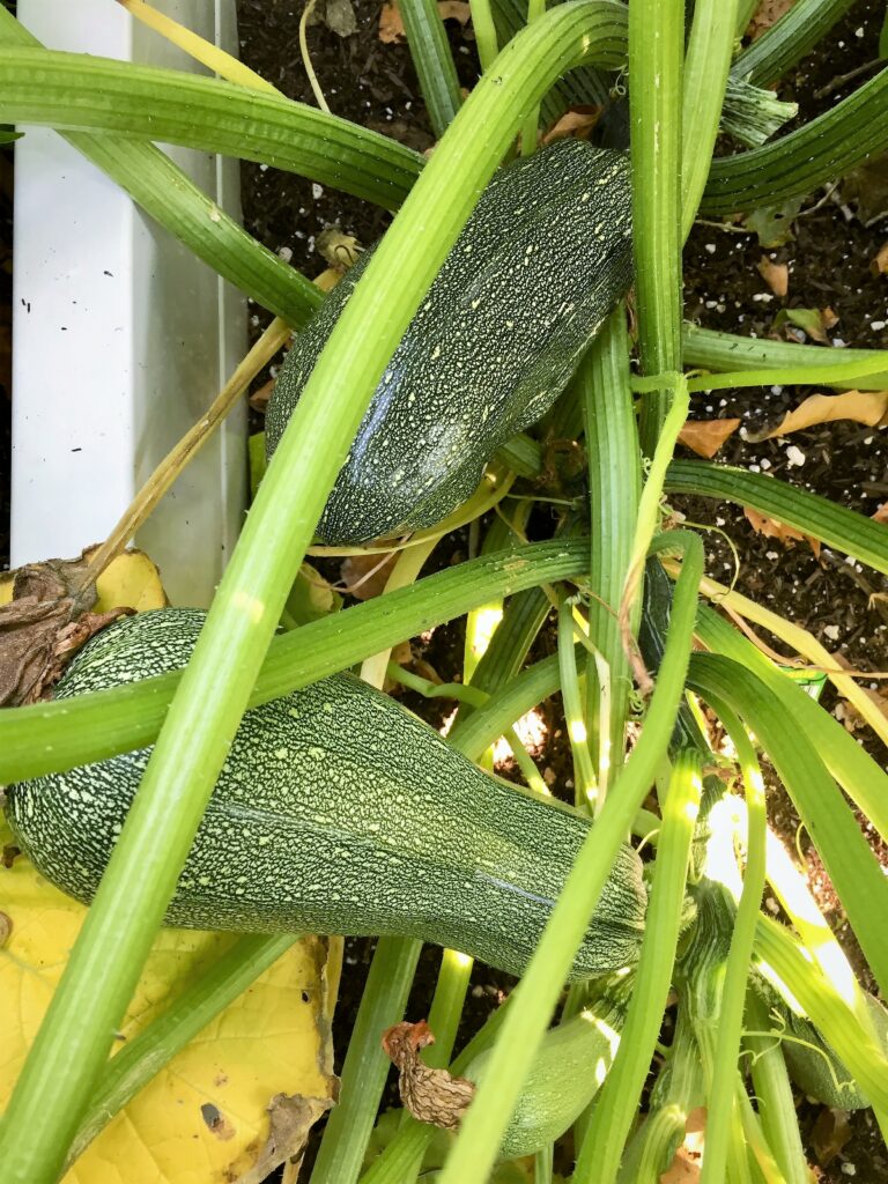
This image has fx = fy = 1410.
Say the depth of the brown dried plant debris near <424, 1079>. Give it in cm. Answer in JSON. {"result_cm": 65.4}
From this photo, how wide is the green plant stem near <611, 522>? Give it in cm. Answer in JSON. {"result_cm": 2.3}
How broad is the zucchini near <479, 339>? Give it in cm. Answer in JSON. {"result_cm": 11.1}
How long is the zucchini near <479, 339> physically? Give it in cm. Answer in JSON. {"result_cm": 23.1}
Estimate the physical length of the brown dried plant debris near <424, 1079> from the picture. Give it in cm. Answer in JSON. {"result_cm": 5.5}
Tell me the distance between the camera and the green plant stem near <611, 522>. Give it in cm. Answer in JSON. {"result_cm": 69.0}
